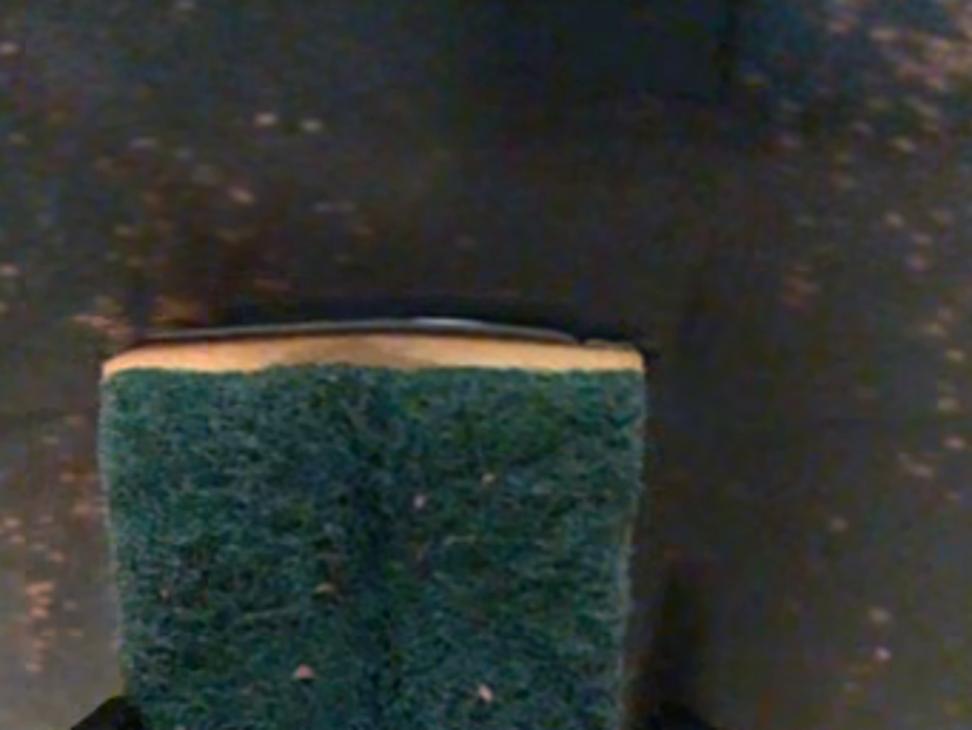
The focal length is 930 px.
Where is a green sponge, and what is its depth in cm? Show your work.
Location: (377, 563)
Opposite edges: (121, 625), (622, 625)
Apparent size = 622 − 121 = 501 px
True size ≈ 4.6 cm
Depth = focal length × true size / apparent size = 930 × 4.6 / 501 = 8.5 cm
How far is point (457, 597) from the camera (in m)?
0.083
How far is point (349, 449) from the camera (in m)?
0.083
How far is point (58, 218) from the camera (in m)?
0.118
